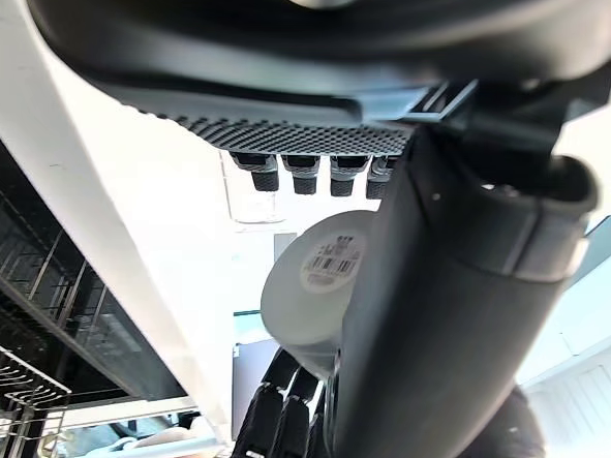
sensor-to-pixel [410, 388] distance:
0.07 metres
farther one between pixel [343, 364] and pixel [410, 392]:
pixel [343, 364]
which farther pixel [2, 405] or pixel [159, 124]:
pixel [2, 405]
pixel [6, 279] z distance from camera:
0.32 metres
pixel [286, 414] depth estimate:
0.18 metres
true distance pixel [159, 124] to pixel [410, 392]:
0.34 metres
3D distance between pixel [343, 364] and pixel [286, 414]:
0.11 metres
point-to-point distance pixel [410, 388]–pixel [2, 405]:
0.74 metres
